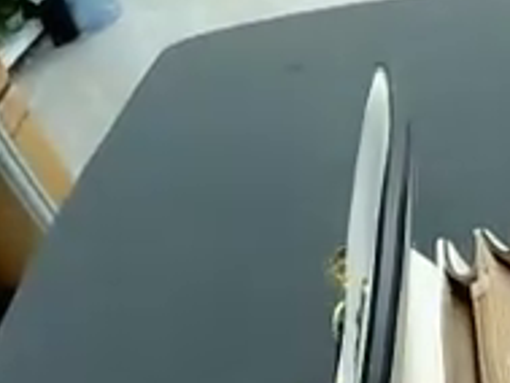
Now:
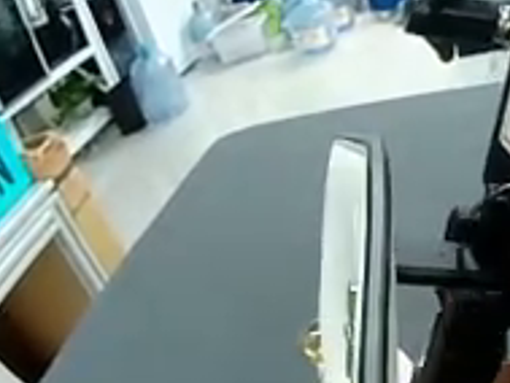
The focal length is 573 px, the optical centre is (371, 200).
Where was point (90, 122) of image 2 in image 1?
[22, 35]
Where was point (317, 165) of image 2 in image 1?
[276, 74]
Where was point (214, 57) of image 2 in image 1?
out of view
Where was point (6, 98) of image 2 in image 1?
out of view
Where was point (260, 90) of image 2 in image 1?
out of view
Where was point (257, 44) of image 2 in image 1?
out of view
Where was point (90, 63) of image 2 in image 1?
out of view
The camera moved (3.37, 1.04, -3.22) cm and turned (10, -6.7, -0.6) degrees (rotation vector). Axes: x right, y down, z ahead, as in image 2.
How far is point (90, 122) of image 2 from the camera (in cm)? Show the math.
Same point in image 1: (22, 35)
Lens distortion: too large to triangulate
Depth by eye ≈ 368.9 cm
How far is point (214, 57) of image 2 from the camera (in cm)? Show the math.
Same point in image 1: out of view, so can't triangulate
Depth by eye ≈ 448.5 cm
